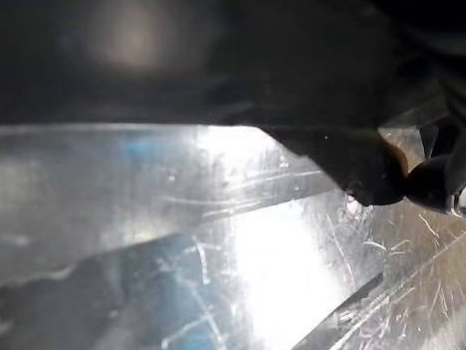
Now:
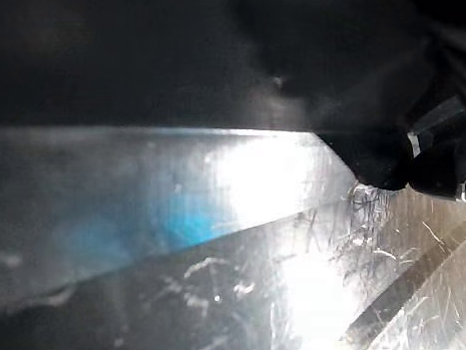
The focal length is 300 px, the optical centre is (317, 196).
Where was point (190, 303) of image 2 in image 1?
moved
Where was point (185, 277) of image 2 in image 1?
moved
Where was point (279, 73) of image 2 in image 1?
moved
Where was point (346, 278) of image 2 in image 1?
moved
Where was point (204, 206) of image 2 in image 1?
moved
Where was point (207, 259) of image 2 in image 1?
moved
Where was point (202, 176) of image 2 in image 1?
moved
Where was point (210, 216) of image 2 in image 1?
moved
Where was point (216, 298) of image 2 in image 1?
moved
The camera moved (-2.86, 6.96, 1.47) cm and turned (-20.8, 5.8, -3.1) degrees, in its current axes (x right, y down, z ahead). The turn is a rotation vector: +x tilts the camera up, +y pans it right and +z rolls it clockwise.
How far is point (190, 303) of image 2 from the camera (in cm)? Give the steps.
Match in image 1: it moved, so can't triangulate
Depth by eye ≈ 8.2 cm
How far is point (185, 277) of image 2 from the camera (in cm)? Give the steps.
Match in image 1: it moved, so can't triangulate
Depth by eye ≈ 8.2 cm
